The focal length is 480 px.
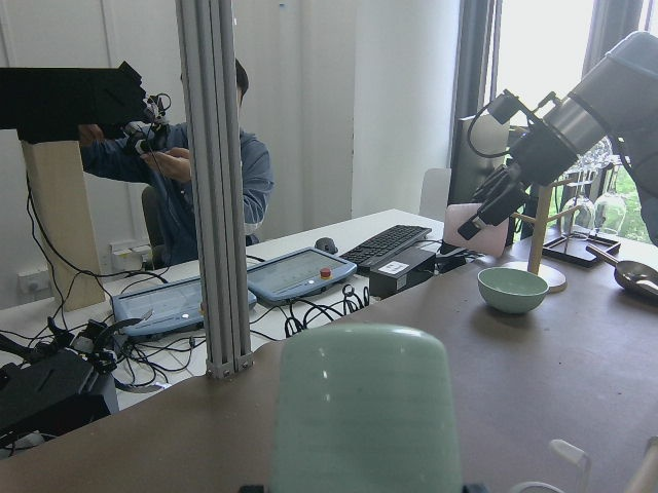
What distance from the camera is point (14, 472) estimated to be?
21.51 inches

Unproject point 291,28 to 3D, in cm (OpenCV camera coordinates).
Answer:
(-19.7, -114.8, 247.9)

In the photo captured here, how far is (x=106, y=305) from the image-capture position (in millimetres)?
1158

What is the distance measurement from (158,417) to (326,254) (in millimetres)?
829

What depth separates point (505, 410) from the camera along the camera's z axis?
668 millimetres

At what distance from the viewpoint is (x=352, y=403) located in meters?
0.121

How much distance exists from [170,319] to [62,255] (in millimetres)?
301

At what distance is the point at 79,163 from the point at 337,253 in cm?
76.0

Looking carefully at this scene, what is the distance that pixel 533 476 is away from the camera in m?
0.557

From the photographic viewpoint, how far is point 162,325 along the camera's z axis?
3.328 feet

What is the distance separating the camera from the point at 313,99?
2539 mm

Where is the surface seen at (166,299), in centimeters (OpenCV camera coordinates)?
(-38.8, 11.9, 113.6)

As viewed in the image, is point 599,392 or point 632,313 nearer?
point 599,392

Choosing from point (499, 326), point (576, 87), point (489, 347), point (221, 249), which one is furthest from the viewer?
point (499, 326)

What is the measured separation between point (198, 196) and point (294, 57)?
83.40 inches

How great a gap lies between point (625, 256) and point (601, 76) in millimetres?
881

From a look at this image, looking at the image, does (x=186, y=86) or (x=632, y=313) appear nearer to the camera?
(x=186, y=86)

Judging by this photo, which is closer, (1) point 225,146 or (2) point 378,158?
(1) point 225,146

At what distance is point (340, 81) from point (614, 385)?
2029 mm

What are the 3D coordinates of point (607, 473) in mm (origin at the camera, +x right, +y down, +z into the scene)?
(328, 266, 561)

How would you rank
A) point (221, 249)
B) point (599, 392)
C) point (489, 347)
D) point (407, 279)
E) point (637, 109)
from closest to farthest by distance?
1. point (637, 109)
2. point (221, 249)
3. point (599, 392)
4. point (489, 347)
5. point (407, 279)

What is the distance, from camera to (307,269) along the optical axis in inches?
51.55

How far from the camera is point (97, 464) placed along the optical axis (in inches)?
22.18
